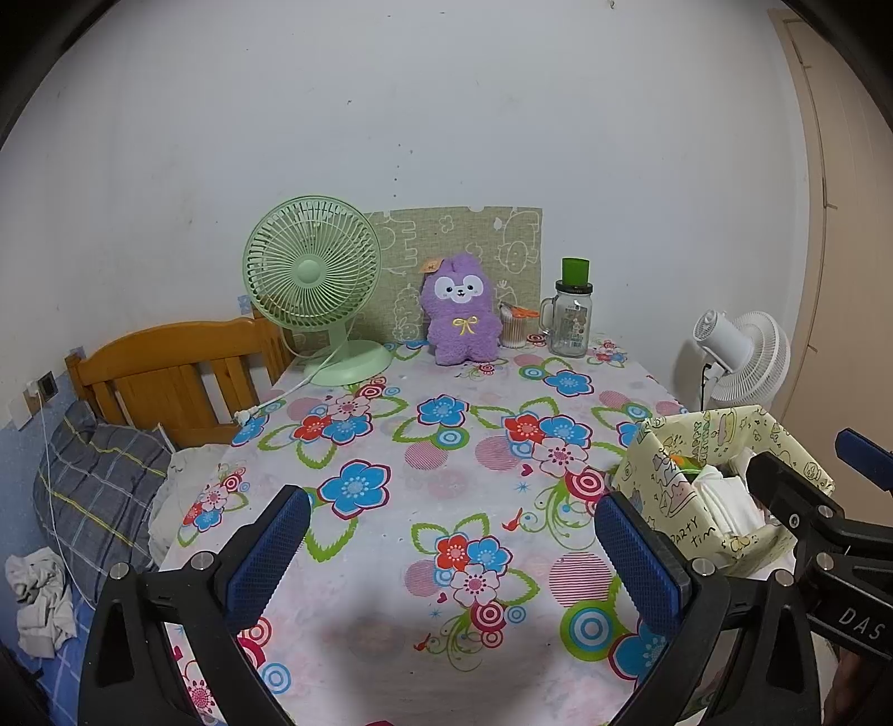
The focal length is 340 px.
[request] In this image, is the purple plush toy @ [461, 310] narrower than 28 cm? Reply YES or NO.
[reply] YES
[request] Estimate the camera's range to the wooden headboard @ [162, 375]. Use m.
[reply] 0.689 m
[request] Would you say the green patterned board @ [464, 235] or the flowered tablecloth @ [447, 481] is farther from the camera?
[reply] the green patterned board
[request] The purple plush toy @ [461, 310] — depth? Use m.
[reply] 0.612 m
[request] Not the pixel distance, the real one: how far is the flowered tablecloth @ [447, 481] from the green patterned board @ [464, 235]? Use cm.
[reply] 50.7 cm
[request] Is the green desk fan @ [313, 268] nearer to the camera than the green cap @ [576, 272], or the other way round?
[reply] the green desk fan
